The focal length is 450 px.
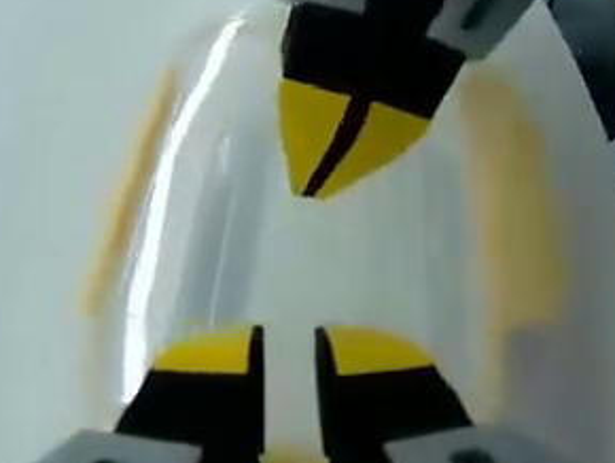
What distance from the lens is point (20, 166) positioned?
25.6 centimetres

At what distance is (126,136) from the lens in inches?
10.58

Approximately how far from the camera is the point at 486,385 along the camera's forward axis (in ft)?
0.663

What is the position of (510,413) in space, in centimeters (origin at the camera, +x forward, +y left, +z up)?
(19.4, -9.8, -9.5)

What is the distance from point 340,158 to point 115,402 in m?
0.161

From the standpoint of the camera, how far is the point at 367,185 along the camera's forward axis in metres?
0.254

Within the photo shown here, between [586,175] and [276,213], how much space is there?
0.666ft

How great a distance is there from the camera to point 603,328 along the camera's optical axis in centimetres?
21.0

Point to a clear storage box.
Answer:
(230, 228)

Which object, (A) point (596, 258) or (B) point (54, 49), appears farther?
(B) point (54, 49)

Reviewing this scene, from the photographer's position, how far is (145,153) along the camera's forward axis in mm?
263

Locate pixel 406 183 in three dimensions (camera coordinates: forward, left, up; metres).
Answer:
(0.255, -0.057, 0.026)

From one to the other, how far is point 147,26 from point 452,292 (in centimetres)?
30.0

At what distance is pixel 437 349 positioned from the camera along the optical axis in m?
0.212

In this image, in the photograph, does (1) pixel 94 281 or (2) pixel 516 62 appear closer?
(1) pixel 94 281

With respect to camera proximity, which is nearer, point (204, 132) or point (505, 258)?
point (505, 258)

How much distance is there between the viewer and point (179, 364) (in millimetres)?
90

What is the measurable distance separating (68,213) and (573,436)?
0.306m
